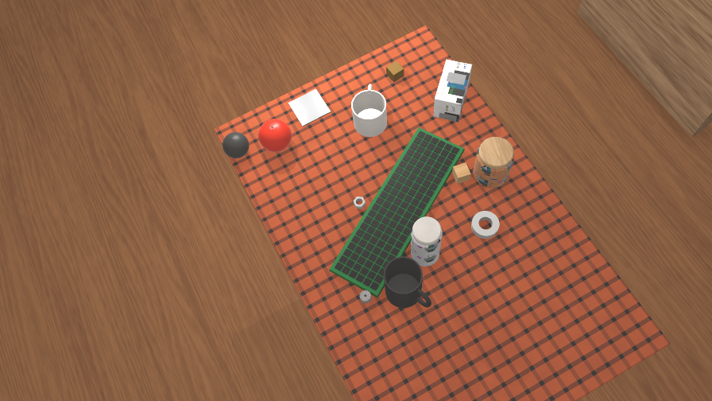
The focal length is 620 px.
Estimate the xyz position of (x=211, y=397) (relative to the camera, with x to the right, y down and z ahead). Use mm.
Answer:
(-468, 638, 2024)

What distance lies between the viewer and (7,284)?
224.0 centimetres

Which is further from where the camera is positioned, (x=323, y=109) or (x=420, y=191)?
(x=323, y=109)

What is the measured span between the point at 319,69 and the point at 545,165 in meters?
0.963

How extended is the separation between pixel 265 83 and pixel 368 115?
1013 mm

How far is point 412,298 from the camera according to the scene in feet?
4.448

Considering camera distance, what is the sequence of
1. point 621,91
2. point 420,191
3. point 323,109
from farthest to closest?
point 621,91, point 323,109, point 420,191

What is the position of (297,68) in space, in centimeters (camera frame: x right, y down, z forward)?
(-23.8, -53.8, 253.9)

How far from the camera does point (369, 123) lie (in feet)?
5.049

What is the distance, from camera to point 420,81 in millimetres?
1657

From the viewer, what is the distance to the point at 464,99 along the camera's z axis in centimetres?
161.0

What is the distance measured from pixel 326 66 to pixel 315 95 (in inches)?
35.90

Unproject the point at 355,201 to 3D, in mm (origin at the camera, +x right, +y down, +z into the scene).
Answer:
(-1, 3, 1511)

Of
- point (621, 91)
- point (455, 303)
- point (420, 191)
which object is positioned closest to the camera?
point (455, 303)

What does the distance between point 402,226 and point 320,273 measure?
221 mm

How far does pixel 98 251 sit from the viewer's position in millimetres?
2268

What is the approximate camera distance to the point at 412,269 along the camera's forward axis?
139.0 centimetres

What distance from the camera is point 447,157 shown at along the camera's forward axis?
1.541m

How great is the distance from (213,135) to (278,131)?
97.3cm

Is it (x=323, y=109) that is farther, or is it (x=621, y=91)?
(x=621, y=91)

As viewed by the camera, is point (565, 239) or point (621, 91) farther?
point (621, 91)

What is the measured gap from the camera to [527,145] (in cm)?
231.6

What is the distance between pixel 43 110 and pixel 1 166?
27.6cm
